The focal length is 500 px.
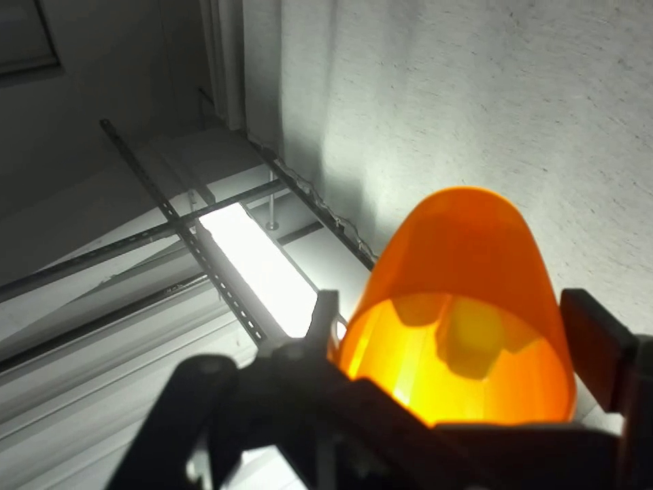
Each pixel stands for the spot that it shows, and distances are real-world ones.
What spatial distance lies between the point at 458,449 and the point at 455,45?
134.7cm

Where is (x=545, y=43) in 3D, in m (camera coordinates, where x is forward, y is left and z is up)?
(1.040, -0.467, 0.428)

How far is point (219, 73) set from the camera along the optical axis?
2.474 m

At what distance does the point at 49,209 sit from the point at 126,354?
42.73 inches

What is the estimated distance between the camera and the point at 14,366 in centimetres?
296.4

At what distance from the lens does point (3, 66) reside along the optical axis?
2585mm

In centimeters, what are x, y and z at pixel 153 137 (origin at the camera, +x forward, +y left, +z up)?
(329.9, 111.9, 69.6)

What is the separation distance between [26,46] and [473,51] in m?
2.346

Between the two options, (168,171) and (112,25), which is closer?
(112,25)

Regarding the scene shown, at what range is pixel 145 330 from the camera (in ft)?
11.200

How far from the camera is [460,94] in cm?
132.0

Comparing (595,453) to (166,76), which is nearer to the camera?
(595,453)

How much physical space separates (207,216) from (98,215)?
83.1cm

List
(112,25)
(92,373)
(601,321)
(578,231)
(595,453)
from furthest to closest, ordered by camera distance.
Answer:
(92,373) > (112,25) > (578,231) > (601,321) > (595,453)

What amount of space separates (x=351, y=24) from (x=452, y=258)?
159.6cm

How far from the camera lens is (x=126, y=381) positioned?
3.333 meters

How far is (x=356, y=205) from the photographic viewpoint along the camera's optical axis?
6.725ft

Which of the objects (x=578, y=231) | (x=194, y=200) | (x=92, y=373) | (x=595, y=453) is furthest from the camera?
(x=92, y=373)

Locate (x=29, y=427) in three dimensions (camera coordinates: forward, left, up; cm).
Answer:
(310.5, 178.8, -110.4)

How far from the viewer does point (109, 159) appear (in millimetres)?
3217

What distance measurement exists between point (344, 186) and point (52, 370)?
229.1 cm

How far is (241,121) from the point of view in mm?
2665

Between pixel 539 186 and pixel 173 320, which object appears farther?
pixel 173 320
